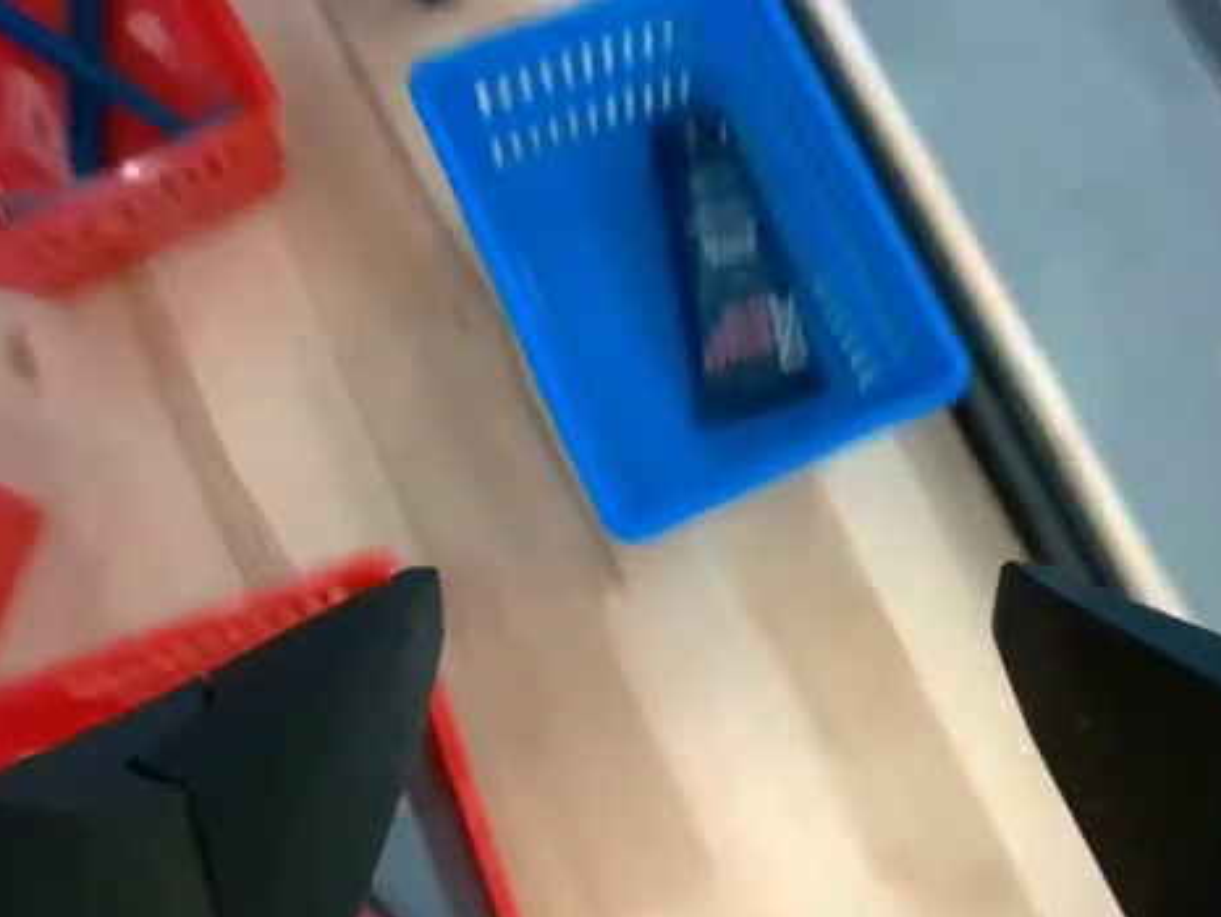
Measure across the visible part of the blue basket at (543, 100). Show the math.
True size ~ 11.0 cm
Opposite edges: (508, 311), (861, 155)
Size in the image = sqrt((861 - 508)**2 + (311 - 155)**2) = 386 px
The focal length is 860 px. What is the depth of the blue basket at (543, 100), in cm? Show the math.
Depth = focal length * true size / size in the image = 860 * 11.0 / 386 = 24.5 cm
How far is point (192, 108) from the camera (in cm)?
28.8
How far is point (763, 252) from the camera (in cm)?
27.5
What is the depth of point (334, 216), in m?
0.290
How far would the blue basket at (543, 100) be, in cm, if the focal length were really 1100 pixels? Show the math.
Depth = focal length * true size / size in the image = 1100 * 11.0 / 386 = 31.3 cm
